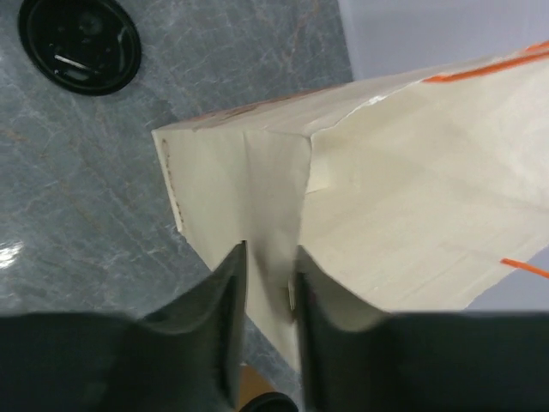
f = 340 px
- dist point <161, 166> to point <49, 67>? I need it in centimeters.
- About 12.4 centimetres
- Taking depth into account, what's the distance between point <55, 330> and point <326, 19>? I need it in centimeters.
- About 47.2 centimetres
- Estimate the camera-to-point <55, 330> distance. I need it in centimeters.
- About 3.4 centimetres
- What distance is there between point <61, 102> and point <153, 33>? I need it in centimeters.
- About 10.9 centimetres
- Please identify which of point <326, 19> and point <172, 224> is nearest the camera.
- Point <172, 224>
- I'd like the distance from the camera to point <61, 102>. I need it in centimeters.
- About 29.6 centimetres
